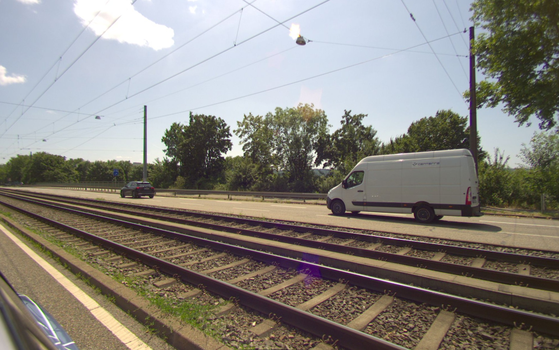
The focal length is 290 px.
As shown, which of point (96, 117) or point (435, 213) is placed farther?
point (96, 117)

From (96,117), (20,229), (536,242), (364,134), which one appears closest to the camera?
(536,242)

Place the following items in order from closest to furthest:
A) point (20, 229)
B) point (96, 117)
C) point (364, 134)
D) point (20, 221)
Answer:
point (20, 229) < point (20, 221) < point (364, 134) < point (96, 117)

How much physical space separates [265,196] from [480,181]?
16602 millimetres

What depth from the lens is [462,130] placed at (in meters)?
35.9

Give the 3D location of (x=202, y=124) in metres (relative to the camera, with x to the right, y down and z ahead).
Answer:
(-9.51, -6.22, 37.98)

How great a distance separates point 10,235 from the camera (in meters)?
7.85

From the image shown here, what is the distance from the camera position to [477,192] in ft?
32.5

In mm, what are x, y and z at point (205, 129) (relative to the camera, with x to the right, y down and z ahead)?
(-8923, -5568, 37508)

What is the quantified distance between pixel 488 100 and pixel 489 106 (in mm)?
602

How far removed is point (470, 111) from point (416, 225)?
1322 cm

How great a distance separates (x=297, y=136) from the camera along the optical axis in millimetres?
29056

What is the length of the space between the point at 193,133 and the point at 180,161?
4.05 meters

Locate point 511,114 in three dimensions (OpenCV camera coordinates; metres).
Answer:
(17.36, -4.25, 21.29)

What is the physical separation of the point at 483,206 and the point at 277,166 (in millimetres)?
23165

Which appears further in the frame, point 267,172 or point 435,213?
point 267,172

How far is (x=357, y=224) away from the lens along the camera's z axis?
10.4m

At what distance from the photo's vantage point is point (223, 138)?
38326 mm

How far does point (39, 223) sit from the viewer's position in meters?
10.4

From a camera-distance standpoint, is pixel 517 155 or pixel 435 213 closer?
pixel 517 155

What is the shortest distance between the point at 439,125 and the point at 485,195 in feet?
106

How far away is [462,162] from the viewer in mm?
10362

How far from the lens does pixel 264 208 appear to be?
1823cm
